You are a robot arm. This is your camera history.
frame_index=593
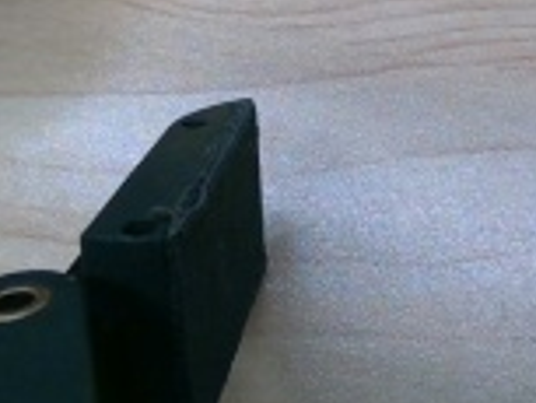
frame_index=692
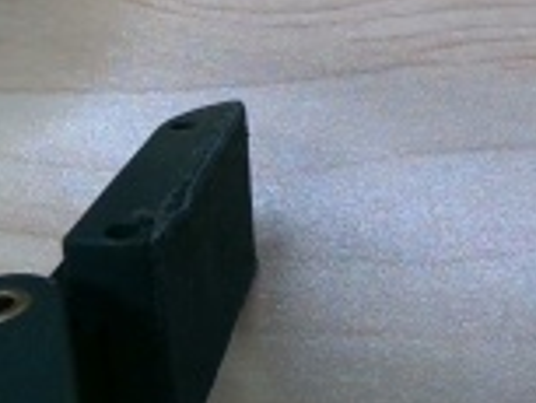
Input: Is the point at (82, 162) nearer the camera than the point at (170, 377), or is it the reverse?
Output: The point at (170, 377).
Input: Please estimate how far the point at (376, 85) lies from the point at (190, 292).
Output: About 57 millimetres.
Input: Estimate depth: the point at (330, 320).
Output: It's about 104 millimetres away.
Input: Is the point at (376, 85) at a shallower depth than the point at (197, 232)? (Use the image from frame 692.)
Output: No.
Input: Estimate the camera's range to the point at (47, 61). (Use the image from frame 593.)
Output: About 130 millimetres.
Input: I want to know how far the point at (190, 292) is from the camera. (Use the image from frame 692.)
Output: Somewhere near 74 millimetres.
